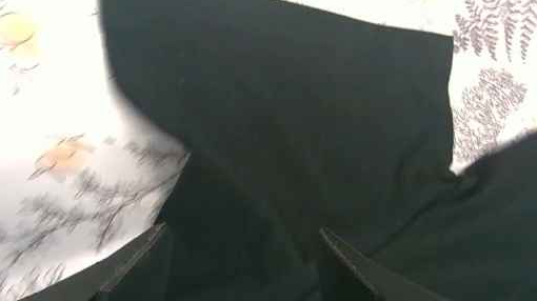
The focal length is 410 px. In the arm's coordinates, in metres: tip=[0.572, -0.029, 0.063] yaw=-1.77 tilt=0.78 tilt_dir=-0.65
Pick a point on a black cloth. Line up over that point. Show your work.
Black cloth: at (311, 114)
Spot straight below the gripper: (204, 210)
Offset right in the picture ~ 0.054 m
Offset up in the picture ~ 0.042 m
Picture right, in the arm's axes = (cos(yaw), sin(yaw)) = (cos(-1.77), sin(-1.77)) = (-0.198, -0.980)
Picture up, in the arm's axes = (-sin(yaw), cos(yaw)) = (0.980, -0.198)
Move = offset right * picture right + offset up * picture up = 0.054 * (-0.198, -0.980) + 0.042 * (0.980, -0.198) = (0.030, -0.061) m
New position = tip + move = (0.572, -0.029) + (0.030, -0.061) = (0.602, -0.090) m
Distance to move = sqrt(0.030**2 + (-0.061)**2) = 0.068 m
Lined up to begin with (within 0.02 m)? 0.068 >= 0.02, so no
